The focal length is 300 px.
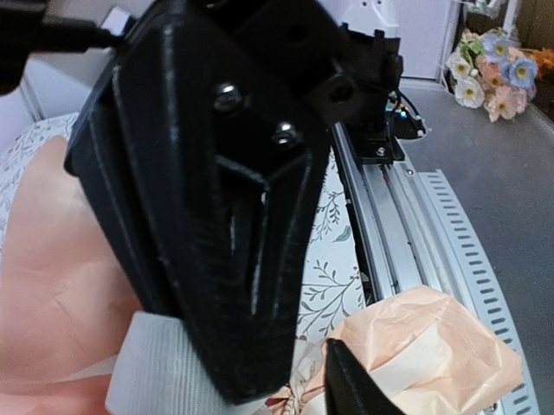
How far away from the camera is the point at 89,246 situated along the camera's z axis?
14.1cm

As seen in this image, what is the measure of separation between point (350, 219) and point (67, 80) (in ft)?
2.318

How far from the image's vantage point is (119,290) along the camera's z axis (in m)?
0.143

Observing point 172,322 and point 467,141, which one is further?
point 467,141

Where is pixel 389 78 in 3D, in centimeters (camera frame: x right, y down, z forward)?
(14.3, -15.6, 32.6)

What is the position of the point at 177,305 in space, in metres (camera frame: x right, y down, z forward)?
(-0.019, 0.020, 0.054)

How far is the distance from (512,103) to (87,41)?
64.7 centimetres

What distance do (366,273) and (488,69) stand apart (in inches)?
20.64

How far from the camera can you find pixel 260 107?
0.232ft

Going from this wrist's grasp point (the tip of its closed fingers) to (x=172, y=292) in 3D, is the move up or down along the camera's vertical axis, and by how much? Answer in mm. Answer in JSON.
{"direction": "up", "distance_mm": 34}

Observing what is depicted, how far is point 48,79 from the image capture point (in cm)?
54.2

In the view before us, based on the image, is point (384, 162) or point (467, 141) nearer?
point (384, 162)

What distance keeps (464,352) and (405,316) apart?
0.162ft

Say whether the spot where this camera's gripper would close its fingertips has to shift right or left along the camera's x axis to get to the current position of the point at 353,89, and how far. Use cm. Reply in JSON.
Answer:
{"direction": "right", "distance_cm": 2.4}

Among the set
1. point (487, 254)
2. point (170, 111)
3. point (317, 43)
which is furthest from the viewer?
point (487, 254)

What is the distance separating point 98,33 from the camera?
2.43 inches

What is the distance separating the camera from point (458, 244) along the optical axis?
26.4cm

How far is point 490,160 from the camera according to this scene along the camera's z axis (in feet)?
1.183

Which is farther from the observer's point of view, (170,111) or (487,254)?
(487,254)

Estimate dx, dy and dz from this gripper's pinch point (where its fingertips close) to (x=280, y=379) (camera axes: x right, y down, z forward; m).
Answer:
(0.001, -0.016, -0.040)

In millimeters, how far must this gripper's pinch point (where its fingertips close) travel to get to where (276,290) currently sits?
45

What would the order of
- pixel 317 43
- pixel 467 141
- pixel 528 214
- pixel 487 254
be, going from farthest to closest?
pixel 467 141
pixel 528 214
pixel 487 254
pixel 317 43

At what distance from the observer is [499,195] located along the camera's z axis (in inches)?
12.14

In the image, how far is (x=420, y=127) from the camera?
1.374ft

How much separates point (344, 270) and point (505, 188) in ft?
0.884

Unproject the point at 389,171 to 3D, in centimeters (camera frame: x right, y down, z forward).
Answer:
(14.3, -4.0, 34.8)

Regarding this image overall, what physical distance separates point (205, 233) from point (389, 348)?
0.161 meters
